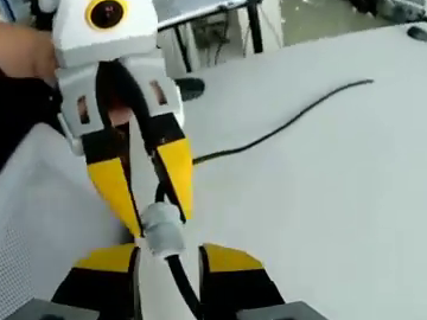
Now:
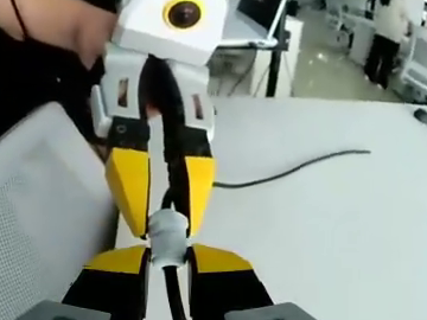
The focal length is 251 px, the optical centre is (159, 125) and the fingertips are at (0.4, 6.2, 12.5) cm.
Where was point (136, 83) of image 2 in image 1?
[93, 95]
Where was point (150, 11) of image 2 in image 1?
[76, 23]
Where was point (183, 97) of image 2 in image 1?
[142, 89]
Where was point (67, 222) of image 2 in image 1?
[85, 231]
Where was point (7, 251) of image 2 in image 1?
[32, 280]
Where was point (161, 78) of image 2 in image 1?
[119, 78]
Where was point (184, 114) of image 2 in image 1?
[147, 105]
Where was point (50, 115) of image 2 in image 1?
[40, 137]
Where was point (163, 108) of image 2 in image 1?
[131, 104]
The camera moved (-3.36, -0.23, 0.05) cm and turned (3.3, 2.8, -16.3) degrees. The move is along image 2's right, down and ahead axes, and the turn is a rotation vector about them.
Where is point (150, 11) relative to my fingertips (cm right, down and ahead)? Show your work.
Same point in image 1: (76, 23)
Lens distortion: too large to triangulate
Depth ≈ 15.0 cm
Right of the camera ≈ -0.6 cm
Down from the camera ≈ -7.3 cm
From the fingertips = (right, down, depth) - fingertips = (-0.6, -7.3, 15.0) - (0.4, 6.2, 12.5) = (-1.0, -13.5, 2.5) cm
Between the fingers? no
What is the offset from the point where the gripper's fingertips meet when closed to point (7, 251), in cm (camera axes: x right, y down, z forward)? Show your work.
Same point in image 1: (32, 280)
Lens distortion: too large to triangulate
Depth ≈ 19.9 cm
Right of the camera ≈ -15.6 cm
Down from the camera ≈ 13.0 cm
From the fingertips = (right, down, depth) - fingertips = (-15.6, 13.0, 19.9) - (0.4, 6.2, 12.5) = (-16.0, 6.8, 7.4) cm
Between the fingers? no
